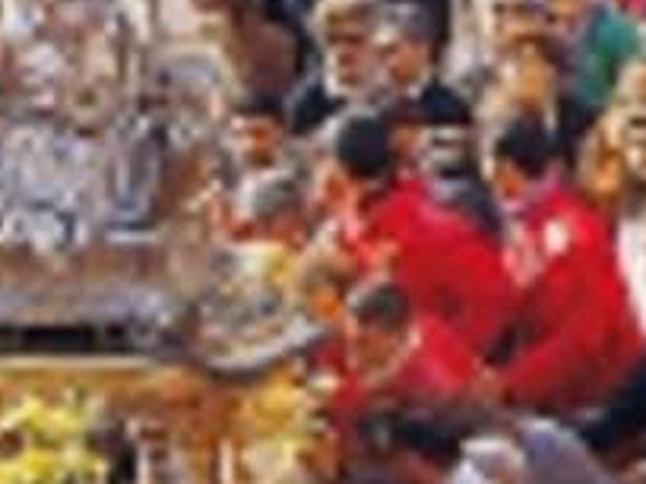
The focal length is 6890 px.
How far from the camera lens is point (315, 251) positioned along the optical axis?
2078 cm

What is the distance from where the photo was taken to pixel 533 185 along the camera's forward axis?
21.6 meters

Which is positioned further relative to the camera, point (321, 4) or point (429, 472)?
point (321, 4)

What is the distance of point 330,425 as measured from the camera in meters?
19.7

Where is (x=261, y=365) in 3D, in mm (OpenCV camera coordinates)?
(-177, 353, 19724)

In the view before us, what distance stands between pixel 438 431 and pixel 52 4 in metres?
2.26

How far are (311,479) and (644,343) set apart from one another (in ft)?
7.07

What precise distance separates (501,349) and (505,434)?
2.19 m

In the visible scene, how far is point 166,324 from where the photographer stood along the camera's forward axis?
776 inches

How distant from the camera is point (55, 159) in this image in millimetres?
20048

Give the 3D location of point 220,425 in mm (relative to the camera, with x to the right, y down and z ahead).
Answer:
(-292, 522, 19594)

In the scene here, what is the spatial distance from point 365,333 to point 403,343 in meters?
0.13

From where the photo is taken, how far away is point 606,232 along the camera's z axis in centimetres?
2151

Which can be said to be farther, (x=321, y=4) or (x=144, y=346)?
(x=321, y=4)

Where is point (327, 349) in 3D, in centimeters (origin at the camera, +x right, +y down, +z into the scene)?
(1, 31, 2014)

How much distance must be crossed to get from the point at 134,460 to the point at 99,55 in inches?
53.9

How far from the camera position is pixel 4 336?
19777 millimetres

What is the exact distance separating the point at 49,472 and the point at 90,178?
1.28 meters

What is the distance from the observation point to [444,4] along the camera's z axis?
2545cm

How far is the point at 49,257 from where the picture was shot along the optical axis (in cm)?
1983

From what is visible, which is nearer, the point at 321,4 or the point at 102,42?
the point at 102,42
